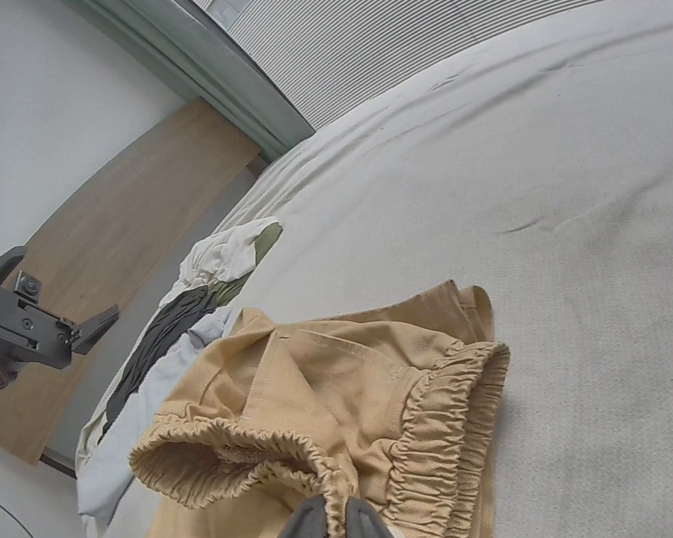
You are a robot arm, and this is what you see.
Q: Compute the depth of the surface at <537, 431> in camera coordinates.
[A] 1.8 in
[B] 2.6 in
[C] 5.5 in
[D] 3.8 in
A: [D]
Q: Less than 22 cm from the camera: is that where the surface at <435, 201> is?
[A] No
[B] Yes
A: [A]
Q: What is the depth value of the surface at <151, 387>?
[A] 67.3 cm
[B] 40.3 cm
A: [B]
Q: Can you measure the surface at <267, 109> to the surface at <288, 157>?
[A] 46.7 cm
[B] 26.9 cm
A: [B]
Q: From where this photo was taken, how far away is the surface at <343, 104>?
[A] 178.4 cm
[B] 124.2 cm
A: [B]
